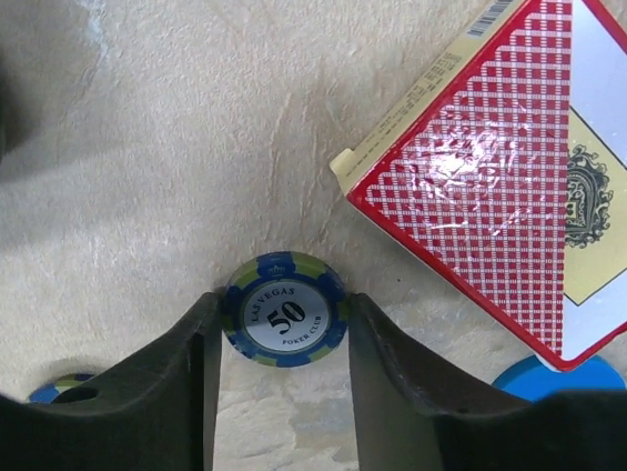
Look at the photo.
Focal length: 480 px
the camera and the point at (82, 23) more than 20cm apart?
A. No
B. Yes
A. No
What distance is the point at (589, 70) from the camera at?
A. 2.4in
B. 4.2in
B. 4.2in
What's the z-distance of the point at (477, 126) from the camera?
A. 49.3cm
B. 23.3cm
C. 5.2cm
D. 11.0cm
D. 11.0cm
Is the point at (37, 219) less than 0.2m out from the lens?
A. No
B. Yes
B. Yes
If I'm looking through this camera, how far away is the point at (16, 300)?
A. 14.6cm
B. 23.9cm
A. 14.6cm
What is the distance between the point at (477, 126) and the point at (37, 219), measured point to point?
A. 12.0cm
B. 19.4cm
A. 12.0cm
